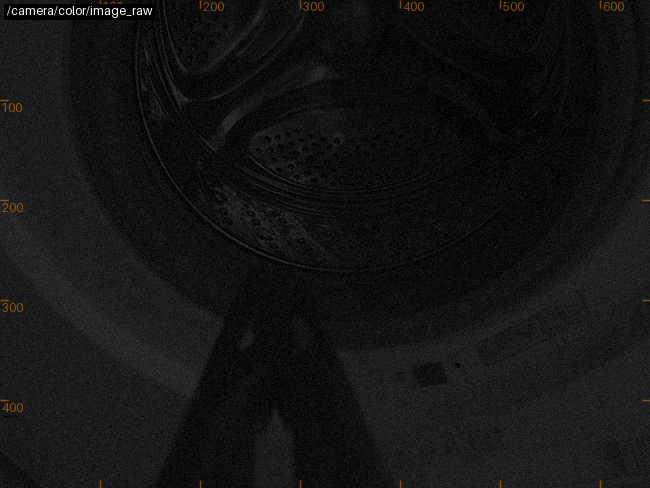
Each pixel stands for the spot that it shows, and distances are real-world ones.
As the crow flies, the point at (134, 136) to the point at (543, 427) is 384 mm.
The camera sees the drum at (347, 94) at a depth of 672 mm.
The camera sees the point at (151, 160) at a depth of 386 mm.
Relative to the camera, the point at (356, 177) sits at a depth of 738 mm.
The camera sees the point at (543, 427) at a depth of 407 mm.
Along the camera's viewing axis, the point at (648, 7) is 260 mm out.
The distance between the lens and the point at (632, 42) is 269 mm.
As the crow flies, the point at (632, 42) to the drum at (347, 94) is 433 mm.
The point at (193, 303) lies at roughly 392 mm from the camera.
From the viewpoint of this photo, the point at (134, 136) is 365 mm away.
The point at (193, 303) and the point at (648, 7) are 335 mm apart.
